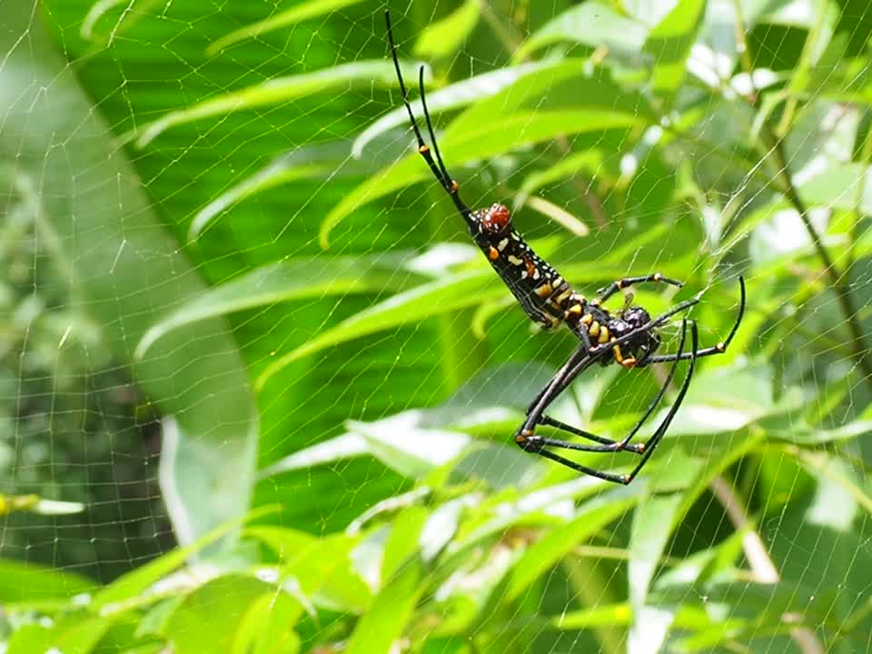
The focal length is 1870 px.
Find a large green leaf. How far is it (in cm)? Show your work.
Position in the image: (503, 127)
Edges: (320, 230), (610, 81)
Span in pixels = √((610 - 320)² + (230 - 81)²) = 326 px
True span ≈ 9.0 cm
Depth = focal length × true span / span in pixels = 1870 × 9.0 / 326 = 51.6 cm
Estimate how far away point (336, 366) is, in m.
0.67
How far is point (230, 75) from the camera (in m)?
0.64
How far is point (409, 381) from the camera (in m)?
0.67
